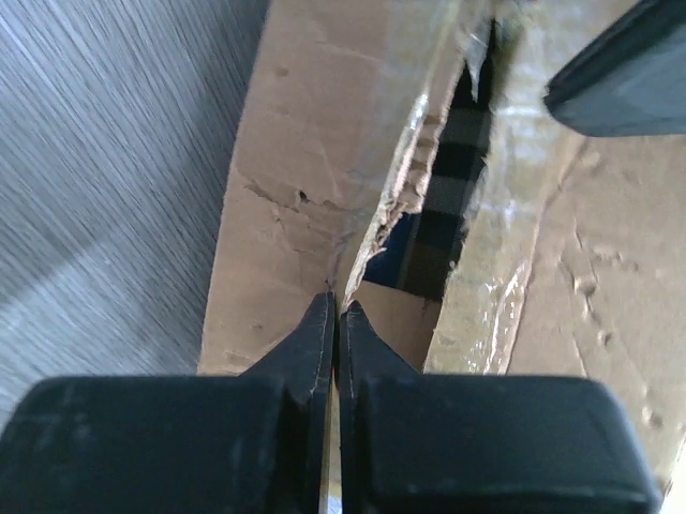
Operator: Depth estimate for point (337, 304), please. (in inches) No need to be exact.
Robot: Approximately 5 inches.
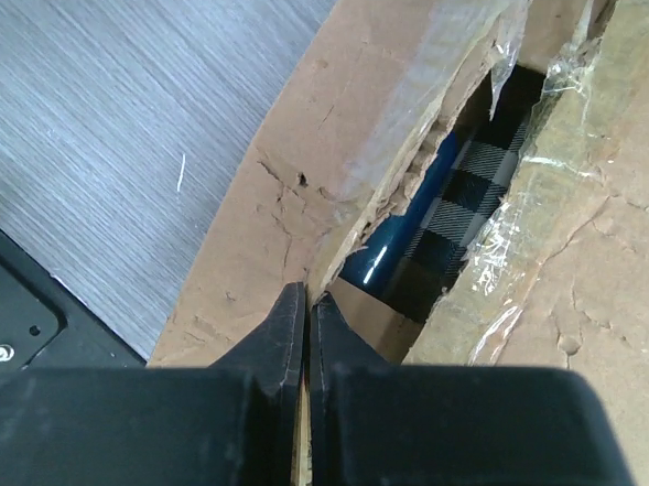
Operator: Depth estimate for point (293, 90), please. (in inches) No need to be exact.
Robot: Approximately 6 inches.
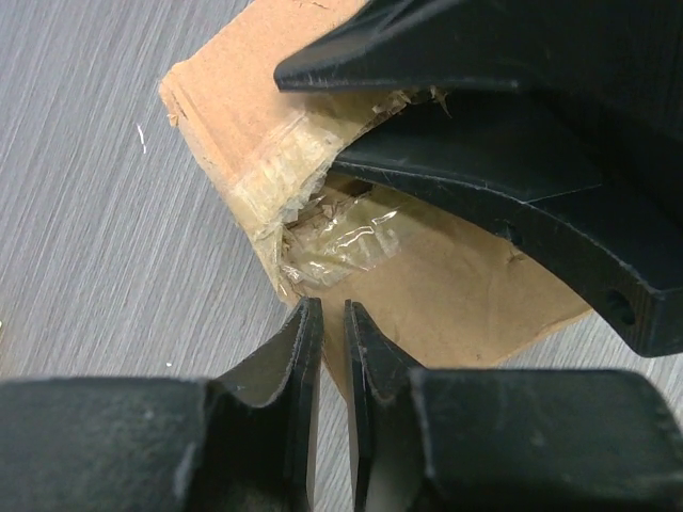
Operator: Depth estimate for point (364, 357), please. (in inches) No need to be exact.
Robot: Approximately 4 inches.
